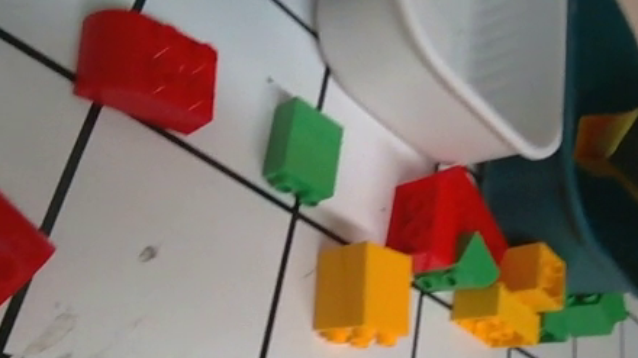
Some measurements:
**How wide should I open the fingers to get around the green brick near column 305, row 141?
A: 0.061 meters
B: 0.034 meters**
B: 0.034 meters

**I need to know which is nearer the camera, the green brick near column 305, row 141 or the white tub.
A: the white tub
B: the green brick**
B: the green brick

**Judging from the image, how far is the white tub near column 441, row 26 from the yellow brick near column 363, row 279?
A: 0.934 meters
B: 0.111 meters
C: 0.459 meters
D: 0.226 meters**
D: 0.226 meters

